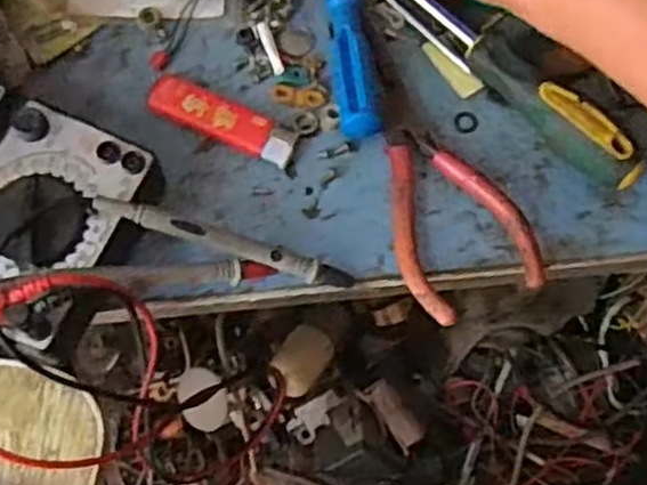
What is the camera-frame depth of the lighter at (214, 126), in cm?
43.4
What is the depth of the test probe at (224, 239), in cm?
39.3
